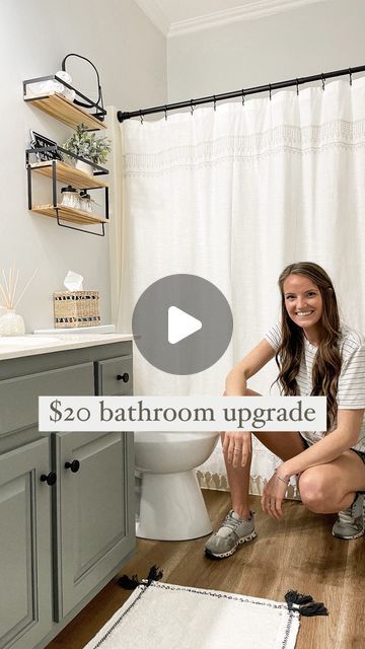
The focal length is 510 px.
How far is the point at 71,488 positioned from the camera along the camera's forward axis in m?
1.37

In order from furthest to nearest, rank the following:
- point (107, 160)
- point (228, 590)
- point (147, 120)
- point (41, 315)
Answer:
point (147, 120)
point (107, 160)
point (41, 315)
point (228, 590)

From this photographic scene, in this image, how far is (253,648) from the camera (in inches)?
53.9

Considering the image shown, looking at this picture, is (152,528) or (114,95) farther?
(114,95)

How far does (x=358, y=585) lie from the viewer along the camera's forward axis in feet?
5.38

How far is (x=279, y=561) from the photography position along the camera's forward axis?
5.94 ft

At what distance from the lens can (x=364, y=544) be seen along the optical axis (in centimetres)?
192

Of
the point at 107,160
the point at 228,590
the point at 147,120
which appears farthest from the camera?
the point at 147,120

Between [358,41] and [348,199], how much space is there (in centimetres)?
119

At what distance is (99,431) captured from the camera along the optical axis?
4.98 ft

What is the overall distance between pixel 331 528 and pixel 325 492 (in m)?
0.42

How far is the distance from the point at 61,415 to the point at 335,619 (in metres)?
0.99

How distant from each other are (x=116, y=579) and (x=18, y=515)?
0.68 metres

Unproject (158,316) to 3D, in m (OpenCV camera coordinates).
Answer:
(-0.12, -0.04, 2.49)

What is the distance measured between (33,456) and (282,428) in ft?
3.47

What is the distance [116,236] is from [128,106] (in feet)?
2.51

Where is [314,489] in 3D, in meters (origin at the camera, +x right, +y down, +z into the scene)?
(0.45, 0.56, 1.72)

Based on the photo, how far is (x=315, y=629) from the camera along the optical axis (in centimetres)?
143

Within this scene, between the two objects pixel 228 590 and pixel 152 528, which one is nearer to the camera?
pixel 228 590

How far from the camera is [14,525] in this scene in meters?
1.17

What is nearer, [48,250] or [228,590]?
[228,590]

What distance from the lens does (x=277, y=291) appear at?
2273 mm

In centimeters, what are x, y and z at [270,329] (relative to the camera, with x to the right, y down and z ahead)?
(37, 2, 212)
